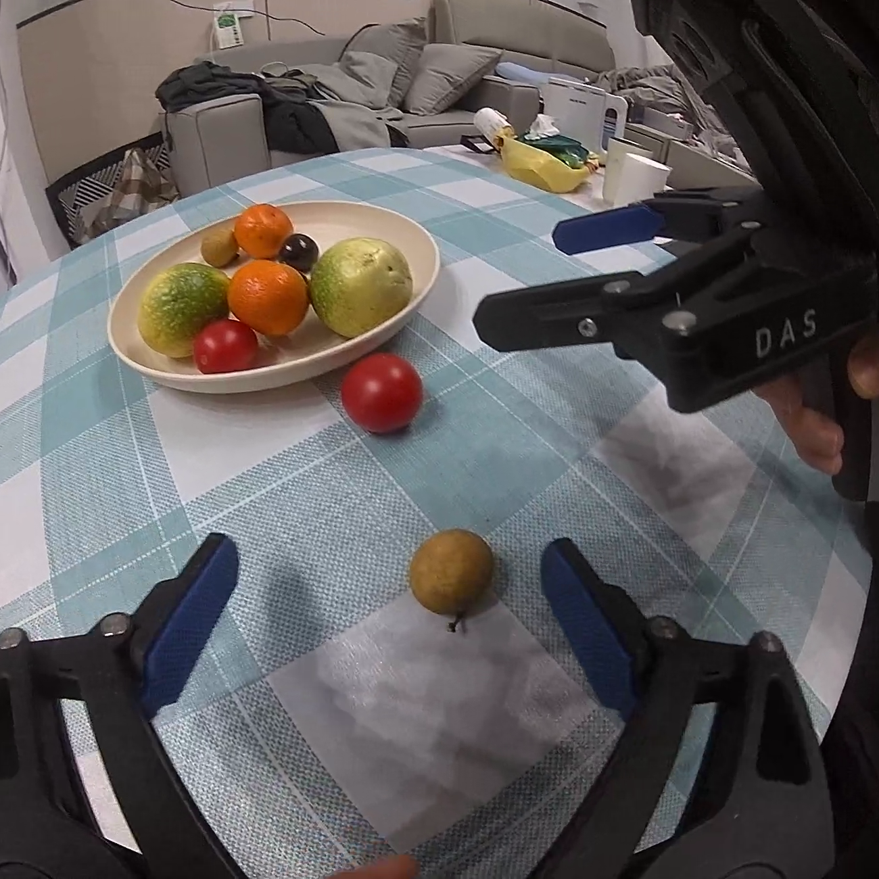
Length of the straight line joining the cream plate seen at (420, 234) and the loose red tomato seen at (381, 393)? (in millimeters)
137 millimeters

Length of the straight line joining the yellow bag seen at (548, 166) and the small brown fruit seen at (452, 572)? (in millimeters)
725 millimeters

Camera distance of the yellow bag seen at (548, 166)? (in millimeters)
581 millimeters

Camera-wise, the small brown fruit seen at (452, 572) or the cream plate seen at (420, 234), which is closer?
The small brown fruit

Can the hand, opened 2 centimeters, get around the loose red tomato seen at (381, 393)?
No

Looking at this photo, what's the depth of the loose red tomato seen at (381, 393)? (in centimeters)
15.4 centimeters

